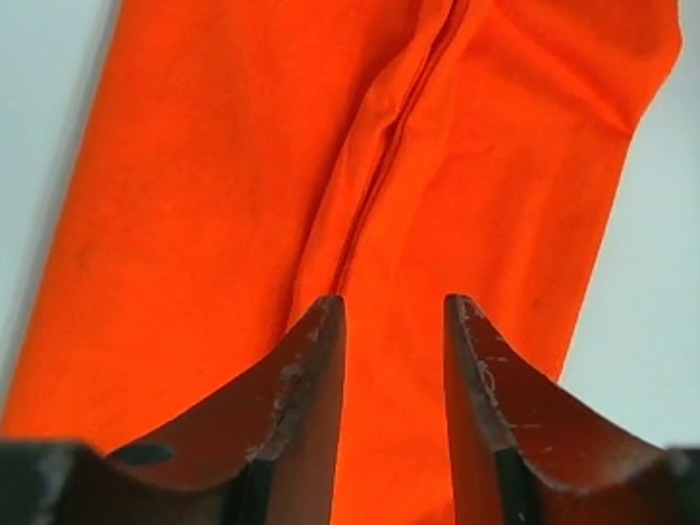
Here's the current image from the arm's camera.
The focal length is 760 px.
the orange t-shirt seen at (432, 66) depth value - 24.7 centimeters
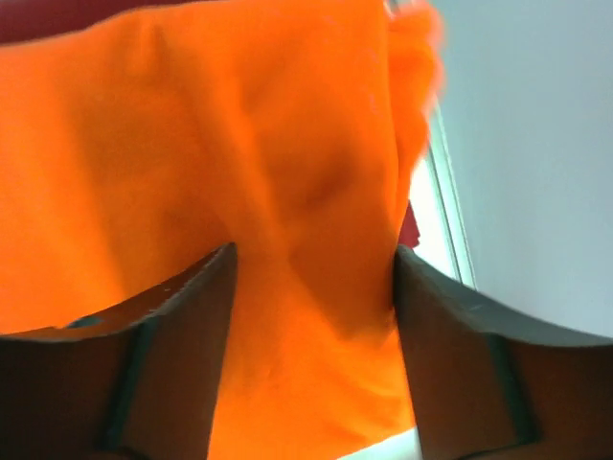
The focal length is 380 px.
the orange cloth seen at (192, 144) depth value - 15.0 centimeters
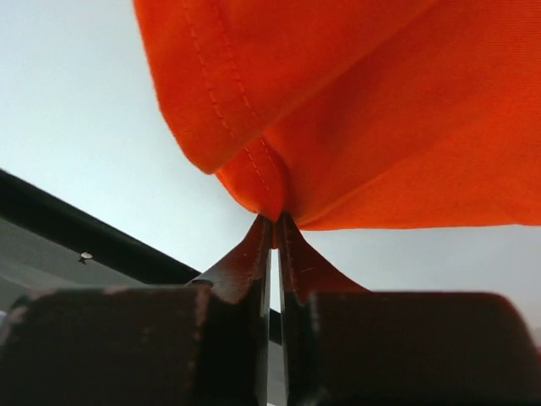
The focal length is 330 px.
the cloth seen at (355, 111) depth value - 11.7 centimeters
